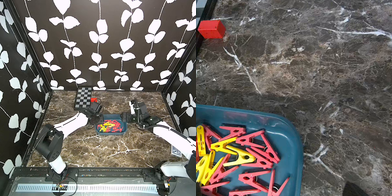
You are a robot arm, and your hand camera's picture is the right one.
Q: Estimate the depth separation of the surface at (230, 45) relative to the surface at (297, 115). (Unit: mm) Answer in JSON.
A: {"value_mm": 72}
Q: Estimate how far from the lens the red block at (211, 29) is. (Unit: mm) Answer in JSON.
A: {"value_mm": 335}
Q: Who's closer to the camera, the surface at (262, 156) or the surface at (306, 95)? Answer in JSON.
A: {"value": "surface at (262, 156)"}
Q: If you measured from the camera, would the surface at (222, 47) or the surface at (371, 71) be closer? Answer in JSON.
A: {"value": "surface at (371, 71)"}
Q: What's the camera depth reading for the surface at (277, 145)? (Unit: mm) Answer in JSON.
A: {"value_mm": 258}
